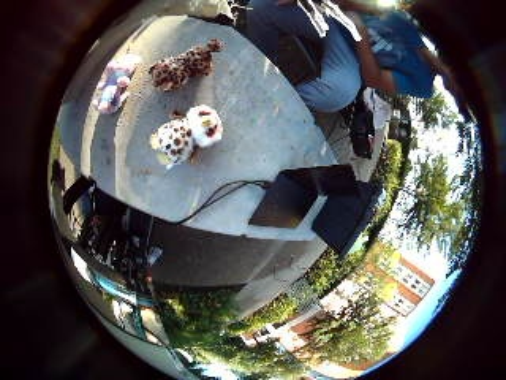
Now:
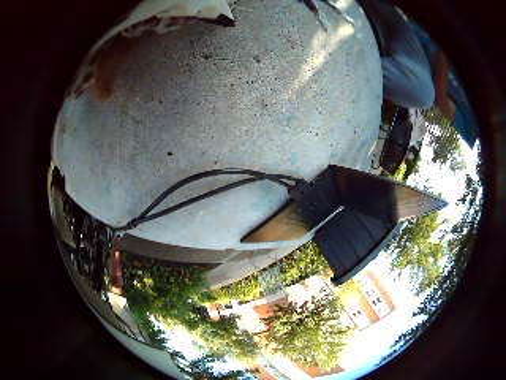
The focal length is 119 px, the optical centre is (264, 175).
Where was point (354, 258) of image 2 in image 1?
[346, 233]
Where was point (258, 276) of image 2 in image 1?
[287, 293]
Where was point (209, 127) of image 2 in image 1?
[225, 170]
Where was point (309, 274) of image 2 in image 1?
[339, 280]
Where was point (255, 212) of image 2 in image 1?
[250, 202]
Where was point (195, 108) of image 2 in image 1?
[220, 166]
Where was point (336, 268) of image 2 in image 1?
[334, 247]
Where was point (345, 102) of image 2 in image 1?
[275, 141]
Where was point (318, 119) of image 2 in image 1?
[262, 155]
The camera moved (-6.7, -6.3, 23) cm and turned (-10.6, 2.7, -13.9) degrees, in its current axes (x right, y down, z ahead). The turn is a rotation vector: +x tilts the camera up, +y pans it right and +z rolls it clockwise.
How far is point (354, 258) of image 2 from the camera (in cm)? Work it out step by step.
Match in image 1: (346, 233)
Lens distortion: too large to triangulate
Depth ≈ 38.2 cm
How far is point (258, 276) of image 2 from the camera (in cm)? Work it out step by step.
Match in image 1: (287, 293)
Lens distortion: too large to triangulate
Depth ≈ 379.6 cm
